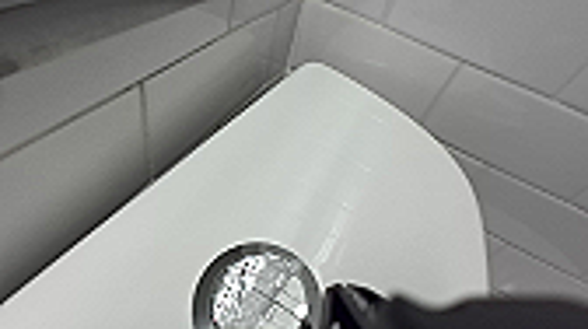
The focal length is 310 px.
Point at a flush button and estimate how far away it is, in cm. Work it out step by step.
Location: (257, 288)
Edge pixels: (197, 285), (316, 285)
Size in the image = 316 - 197 = 119 px
Real size ≈ 6.0 cm
Distance = focal length · real size / size in the image = 310 · 6.0 / 119 = 15.6 cm
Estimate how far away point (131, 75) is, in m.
0.160
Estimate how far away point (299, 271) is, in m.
0.166
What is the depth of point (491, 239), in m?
0.367
